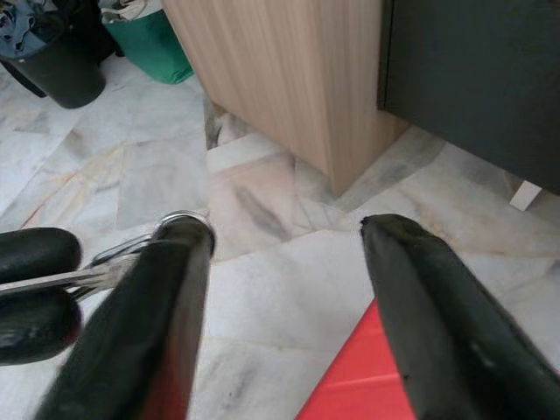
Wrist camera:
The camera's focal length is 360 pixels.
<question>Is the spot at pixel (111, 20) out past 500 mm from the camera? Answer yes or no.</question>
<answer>Yes.</answer>
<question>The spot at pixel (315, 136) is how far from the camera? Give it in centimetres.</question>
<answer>83.0 cm.</answer>
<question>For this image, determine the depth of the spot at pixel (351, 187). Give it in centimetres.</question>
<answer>101.1 cm.</answer>
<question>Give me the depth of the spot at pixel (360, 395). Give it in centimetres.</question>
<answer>36.7 cm.</answer>
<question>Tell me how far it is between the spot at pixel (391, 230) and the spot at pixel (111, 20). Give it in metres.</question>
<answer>1.572 m.</answer>
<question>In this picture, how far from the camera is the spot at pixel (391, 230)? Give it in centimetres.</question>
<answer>8.5 cm.</answer>
